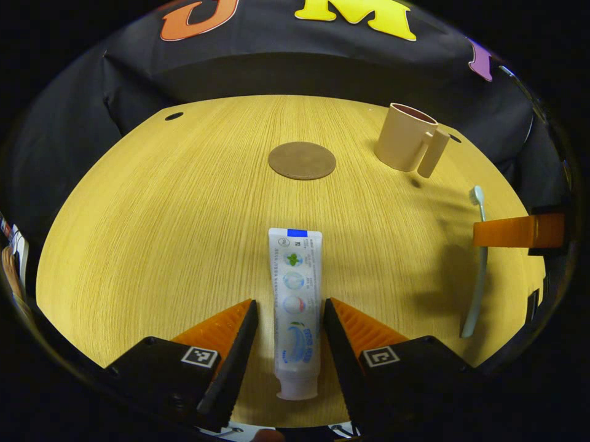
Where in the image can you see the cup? (405, 137)
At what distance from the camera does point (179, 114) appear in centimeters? 37.1
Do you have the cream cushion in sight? No
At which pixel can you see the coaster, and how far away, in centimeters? (302, 161), 24.6 centimetres
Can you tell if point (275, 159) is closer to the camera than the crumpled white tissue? Not visible
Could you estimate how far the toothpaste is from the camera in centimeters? 12.5
